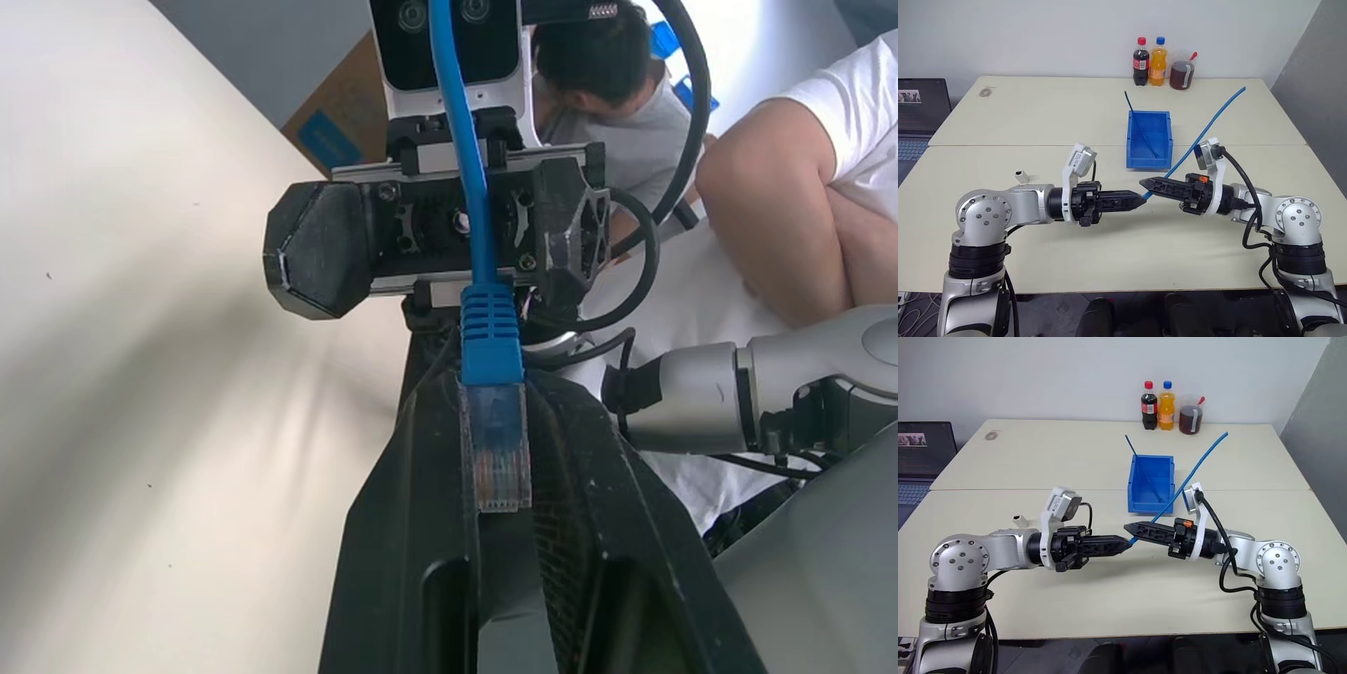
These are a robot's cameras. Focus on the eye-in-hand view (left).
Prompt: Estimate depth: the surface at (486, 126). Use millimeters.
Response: 159

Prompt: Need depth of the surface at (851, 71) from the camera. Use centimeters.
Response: 68.9

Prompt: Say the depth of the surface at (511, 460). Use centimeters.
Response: 8.7

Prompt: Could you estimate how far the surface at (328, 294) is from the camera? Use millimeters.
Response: 135

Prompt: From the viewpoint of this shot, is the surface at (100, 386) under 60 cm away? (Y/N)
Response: Y.

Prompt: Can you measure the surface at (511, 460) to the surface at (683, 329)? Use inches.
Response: 28.6

